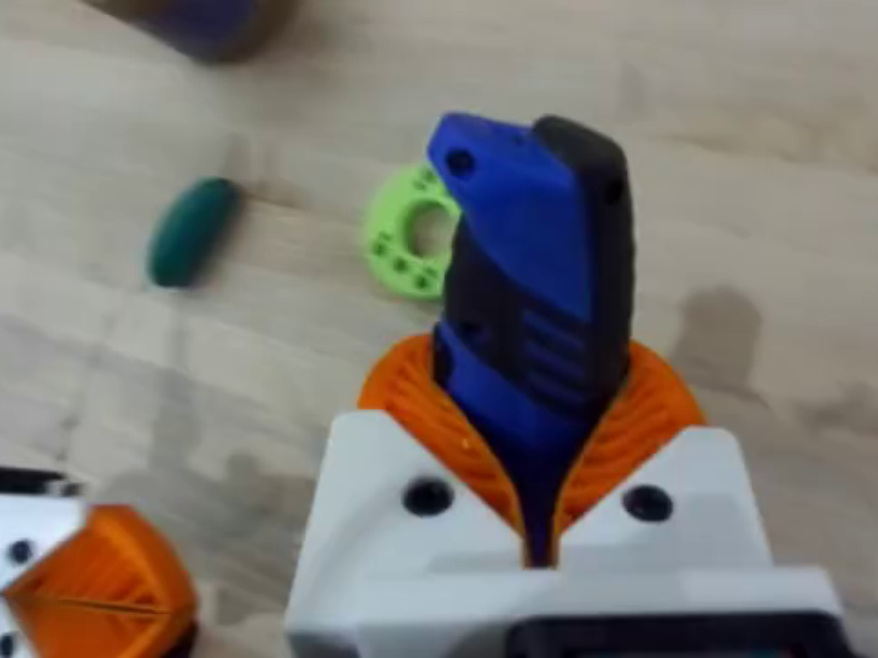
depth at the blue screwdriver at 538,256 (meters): 0.143
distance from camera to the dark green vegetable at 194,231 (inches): 18.2
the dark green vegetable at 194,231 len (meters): 0.089
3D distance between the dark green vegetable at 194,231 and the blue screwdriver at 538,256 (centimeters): 39.5
